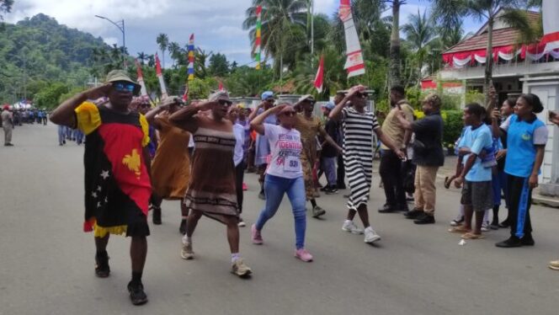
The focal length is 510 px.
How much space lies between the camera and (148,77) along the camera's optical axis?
195ft

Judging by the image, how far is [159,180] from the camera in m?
6.27

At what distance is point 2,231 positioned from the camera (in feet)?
21.1

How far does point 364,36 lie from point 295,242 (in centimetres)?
3225

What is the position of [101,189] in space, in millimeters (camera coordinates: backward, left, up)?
(-4070, 1428, -260)

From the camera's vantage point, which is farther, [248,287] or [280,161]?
[280,161]

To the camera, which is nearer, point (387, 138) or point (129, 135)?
point (129, 135)

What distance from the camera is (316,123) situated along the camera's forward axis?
297 inches

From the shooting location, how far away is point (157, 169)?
20.5 ft

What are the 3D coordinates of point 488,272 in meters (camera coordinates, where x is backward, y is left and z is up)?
(-4.93, -2.03, -1.12)

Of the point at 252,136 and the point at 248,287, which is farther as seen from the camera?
the point at 252,136

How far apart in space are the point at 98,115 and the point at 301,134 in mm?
3800

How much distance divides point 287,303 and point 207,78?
134ft

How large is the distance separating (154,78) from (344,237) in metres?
55.4

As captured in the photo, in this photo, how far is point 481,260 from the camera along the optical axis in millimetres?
5328

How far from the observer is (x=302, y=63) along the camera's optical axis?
30.7 meters

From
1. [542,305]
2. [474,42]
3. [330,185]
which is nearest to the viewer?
[542,305]

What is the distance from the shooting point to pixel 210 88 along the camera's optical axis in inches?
1591

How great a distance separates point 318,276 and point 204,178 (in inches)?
55.7

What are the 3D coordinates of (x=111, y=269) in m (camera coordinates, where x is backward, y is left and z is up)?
(-4.81, 1.59, -1.07)

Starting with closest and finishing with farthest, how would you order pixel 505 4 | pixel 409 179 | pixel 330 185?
1. pixel 409 179
2. pixel 330 185
3. pixel 505 4

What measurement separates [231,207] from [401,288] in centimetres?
170

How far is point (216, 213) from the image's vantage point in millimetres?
4770
